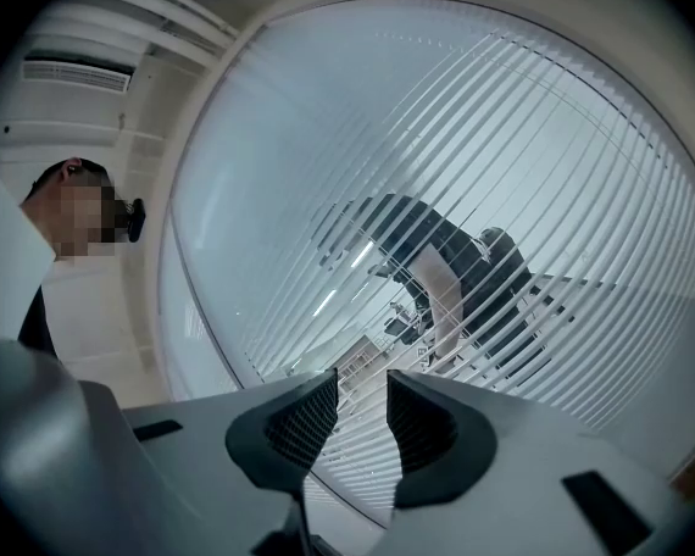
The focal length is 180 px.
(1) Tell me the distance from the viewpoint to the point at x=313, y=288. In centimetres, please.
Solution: 31.7 cm
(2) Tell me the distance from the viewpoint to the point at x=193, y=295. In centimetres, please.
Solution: 55.5 cm
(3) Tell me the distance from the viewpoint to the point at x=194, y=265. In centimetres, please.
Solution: 56.3 cm
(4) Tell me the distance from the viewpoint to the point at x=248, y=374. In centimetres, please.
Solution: 44.8 cm
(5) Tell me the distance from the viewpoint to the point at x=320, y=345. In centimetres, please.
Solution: 32.8 cm
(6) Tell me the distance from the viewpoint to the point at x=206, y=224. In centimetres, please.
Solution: 50.0 cm
